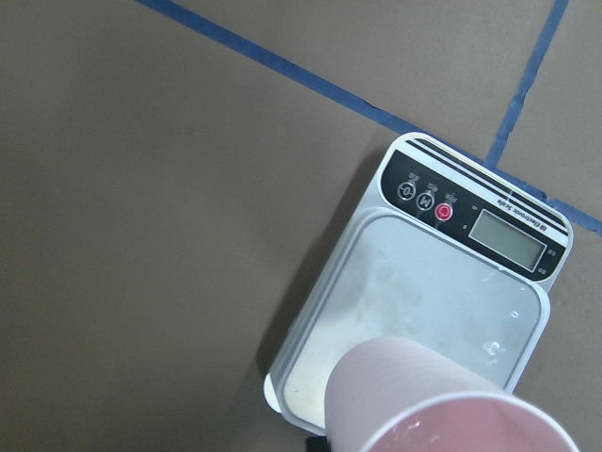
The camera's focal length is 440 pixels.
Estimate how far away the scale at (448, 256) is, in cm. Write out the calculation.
Real size ≈ 15.2 cm
Edge pixels: (327, 261), (523, 368)
Apparent size = √((523 − 327)² + (368 − 261)²) = 223 px
Distance = focal length × real size / apparent size = 440 × 15.2 / 223 = 30.0 cm
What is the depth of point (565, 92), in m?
0.314
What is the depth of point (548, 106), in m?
0.314
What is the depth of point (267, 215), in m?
0.297
